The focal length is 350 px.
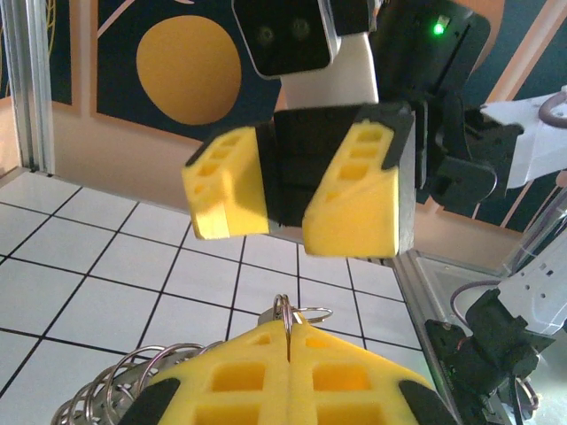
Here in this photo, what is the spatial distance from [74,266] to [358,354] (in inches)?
19.65

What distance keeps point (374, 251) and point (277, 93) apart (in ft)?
1.775

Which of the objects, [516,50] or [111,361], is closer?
[111,361]

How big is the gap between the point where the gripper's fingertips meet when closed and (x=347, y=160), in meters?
0.068

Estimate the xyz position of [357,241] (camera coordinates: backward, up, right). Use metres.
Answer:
(-0.120, -0.009, 0.026)

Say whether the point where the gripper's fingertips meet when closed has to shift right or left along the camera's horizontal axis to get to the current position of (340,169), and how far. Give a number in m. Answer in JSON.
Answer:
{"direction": "right", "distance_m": 0.020}

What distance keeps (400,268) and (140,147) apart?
561 millimetres

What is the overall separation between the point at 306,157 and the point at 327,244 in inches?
3.19

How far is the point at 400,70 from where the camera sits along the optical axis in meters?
0.214

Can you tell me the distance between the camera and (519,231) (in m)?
0.754

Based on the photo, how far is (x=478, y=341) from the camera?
0.462m

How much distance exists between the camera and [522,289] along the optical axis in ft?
1.400

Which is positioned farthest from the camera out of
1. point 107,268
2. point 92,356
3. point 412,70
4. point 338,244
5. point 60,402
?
point 107,268

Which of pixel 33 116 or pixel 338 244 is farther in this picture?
pixel 33 116

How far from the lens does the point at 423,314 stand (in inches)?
23.93

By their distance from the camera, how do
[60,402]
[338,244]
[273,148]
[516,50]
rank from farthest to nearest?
[516,50]
[60,402]
[273,148]
[338,244]

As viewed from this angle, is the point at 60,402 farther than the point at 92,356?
No

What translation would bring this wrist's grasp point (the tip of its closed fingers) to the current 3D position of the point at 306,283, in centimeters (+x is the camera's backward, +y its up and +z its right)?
(-49.2, -8.1, 4.1)

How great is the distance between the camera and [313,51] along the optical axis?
16.0 centimetres

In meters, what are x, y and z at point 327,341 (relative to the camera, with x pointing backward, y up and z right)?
(-0.080, -0.029, 0.010)

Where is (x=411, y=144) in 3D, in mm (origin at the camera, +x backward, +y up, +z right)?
(-137, 27, 51)

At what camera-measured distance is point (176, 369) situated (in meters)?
0.067

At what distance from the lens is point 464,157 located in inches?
9.46

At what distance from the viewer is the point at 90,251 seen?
0.501 meters

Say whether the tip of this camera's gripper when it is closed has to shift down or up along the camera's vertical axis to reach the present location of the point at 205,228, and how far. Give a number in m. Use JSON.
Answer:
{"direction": "up", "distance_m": 0.028}

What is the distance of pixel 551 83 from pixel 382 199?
2.217 ft

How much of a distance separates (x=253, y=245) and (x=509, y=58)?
0.530 metres
